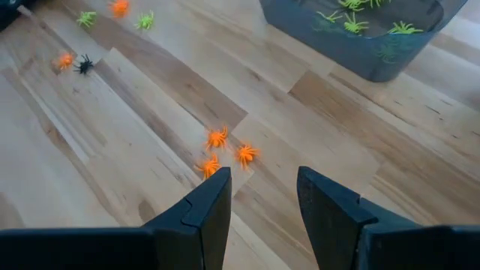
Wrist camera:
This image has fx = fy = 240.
jaw tip to the orange spider trinket near 245,154 distance ... 15 cm
